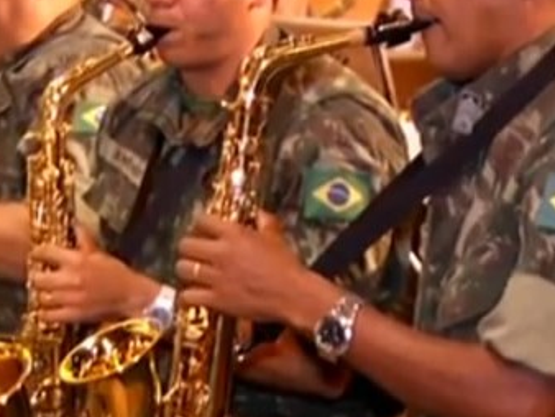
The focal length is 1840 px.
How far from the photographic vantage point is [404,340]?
6.35 feet

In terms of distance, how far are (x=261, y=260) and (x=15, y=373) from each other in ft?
2.40

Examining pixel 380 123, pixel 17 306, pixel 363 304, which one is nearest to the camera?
pixel 363 304

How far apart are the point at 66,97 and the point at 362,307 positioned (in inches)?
38.8

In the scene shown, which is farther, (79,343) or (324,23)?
(324,23)

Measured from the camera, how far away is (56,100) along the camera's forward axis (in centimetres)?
279

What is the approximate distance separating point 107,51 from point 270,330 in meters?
0.71

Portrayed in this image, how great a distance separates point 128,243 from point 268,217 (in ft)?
1.01

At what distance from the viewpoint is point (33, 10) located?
3.17 meters

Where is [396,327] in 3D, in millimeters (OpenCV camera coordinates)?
(126, 126, 1951)

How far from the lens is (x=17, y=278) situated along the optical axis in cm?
293

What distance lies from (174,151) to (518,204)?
0.78m

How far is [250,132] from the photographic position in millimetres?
2427

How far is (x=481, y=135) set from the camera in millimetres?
2056

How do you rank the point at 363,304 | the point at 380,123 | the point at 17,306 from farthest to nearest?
1. the point at 17,306
2. the point at 380,123
3. the point at 363,304

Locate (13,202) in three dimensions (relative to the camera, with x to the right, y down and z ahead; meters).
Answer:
(-0.42, -0.01, 2.95)

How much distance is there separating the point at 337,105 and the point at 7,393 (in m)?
0.62

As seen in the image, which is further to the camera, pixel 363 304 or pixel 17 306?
pixel 17 306

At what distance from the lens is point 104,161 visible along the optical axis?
2712mm

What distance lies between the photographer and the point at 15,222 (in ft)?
9.40

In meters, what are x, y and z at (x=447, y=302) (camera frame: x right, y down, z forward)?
(0.19, 0.10, 2.01)

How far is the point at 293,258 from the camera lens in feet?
6.68

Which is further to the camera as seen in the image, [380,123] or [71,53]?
[71,53]
